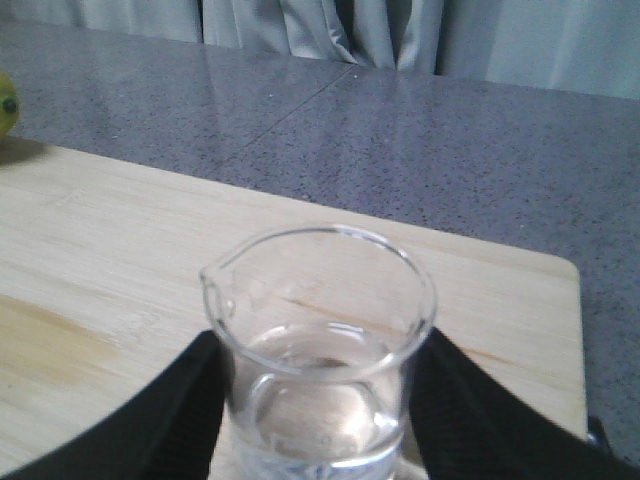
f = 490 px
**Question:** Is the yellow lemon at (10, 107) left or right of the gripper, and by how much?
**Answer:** 6.7 in left.

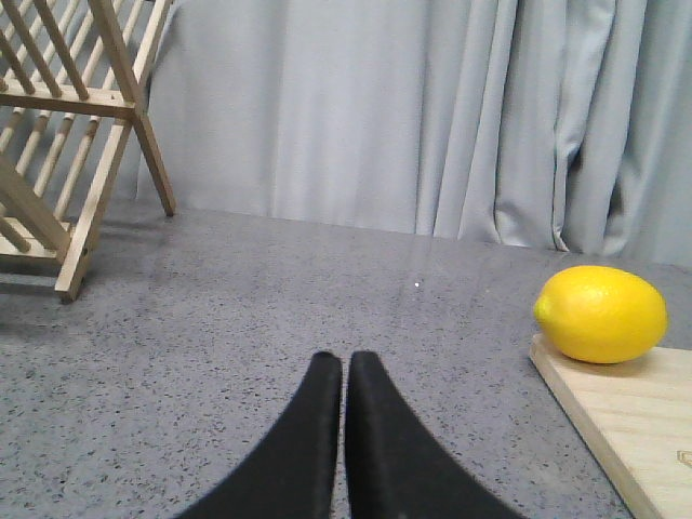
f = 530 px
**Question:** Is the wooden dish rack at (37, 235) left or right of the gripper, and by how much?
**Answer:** 8.3 in left.

